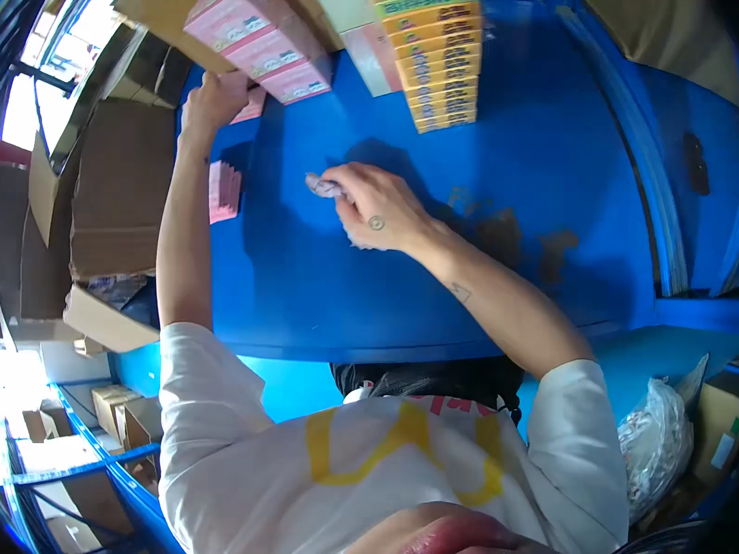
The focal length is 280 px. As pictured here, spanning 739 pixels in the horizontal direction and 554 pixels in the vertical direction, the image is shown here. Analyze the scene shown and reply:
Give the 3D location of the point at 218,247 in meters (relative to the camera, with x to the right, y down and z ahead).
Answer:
(-0.252, -0.047, 0.426)

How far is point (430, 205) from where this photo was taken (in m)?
0.336

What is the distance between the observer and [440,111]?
288mm

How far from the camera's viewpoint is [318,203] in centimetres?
36.2

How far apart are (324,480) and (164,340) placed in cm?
20.7

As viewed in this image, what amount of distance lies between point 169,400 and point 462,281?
30.8 cm

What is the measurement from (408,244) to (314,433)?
22.7 cm

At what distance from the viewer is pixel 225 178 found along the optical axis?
38.2 centimetres

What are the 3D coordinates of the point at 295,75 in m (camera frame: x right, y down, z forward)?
(-0.105, -0.293, 0.326)

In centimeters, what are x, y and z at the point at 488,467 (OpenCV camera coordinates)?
(11.2, 17.8, 20.2)

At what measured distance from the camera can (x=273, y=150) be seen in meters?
0.401

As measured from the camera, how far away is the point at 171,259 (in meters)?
0.252

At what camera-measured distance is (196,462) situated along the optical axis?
161mm

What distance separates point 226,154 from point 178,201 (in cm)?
23.1

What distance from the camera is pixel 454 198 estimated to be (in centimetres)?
32.7

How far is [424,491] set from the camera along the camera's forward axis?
16.4 centimetres

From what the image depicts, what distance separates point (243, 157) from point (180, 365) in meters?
0.359
